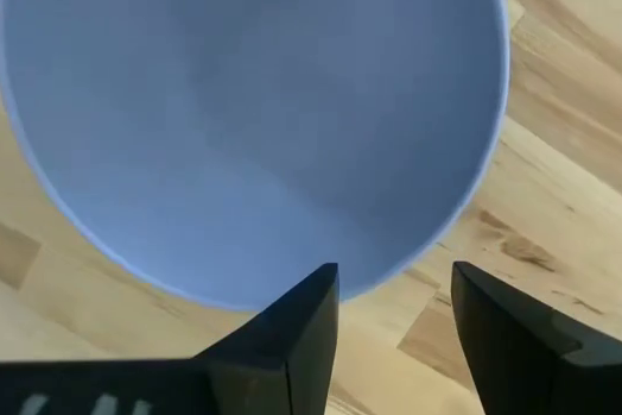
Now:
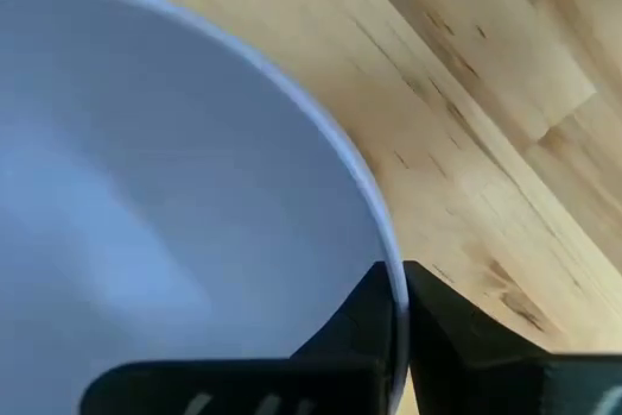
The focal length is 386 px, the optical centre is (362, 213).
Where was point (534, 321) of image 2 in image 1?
[542, 263]
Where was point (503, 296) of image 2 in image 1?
[504, 247]
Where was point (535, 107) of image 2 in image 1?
hidden
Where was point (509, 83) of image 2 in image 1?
hidden
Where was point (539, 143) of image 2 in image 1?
hidden
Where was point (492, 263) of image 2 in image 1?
[481, 214]
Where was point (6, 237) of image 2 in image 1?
out of view
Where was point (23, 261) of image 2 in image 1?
out of view
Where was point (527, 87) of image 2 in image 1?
hidden
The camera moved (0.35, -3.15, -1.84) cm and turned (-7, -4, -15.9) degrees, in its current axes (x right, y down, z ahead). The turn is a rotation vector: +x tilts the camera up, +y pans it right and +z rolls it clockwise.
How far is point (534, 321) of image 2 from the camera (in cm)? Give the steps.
In image 1: (542, 263)
Lens distortion: small
Without the rotation = (542, 263) rotated by (7, 4, 15.9) degrees = (558, 269)
Disparity in y = 269 − 321 = -52 px
Pixels from centre = 269 − 213 = 56 px
Depth = (focal length × move down − pixels from centre × move ahead) ÷ disparity = (386 × (-3.15) − 56 × (-1.84)) ÷ (-52) = (-1215.9 − (-103.04)) ÷ (-52) = -1112.86 ÷ (-52) = 21.4 cm
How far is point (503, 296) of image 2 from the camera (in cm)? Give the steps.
In image 1: (504, 247)
Lens distortion: small
Without the rotation = (504, 247) rotated by (7, 4, 15.9) degrees = (525, 243)
Disparity in y = 243 − 296 = -53 px
Pixels from centre = 243 − 213 = 30 px
Depth = (focal length × move down − pixels from centre × move ahead) ÷ disparity = (386 × (-3.15) − 30 × (-1.84)) ÷ (-53) = (-1215.9 − (-55.2)) ÷ (-53) = -1160.7 ÷ (-53) = 21.9 cm
